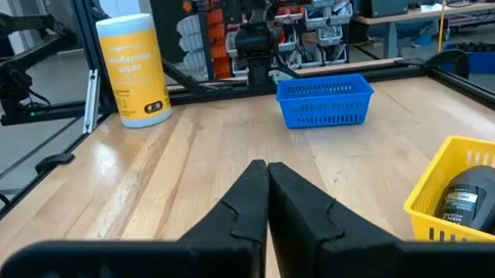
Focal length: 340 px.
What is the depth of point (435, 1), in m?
1.97
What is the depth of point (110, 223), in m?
0.39
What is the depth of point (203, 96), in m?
0.74
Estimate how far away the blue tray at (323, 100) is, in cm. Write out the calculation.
Real span ≈ 13.4 cm
Edge pixels: (280, 105), (370, 97)
Span in the image = √((370 − 280)² + (105 − 97)²) = 90 px
Distance = focal length × real span ÷ span in the image = 340 × 13.4 ÷ 90 = 50.6 cm
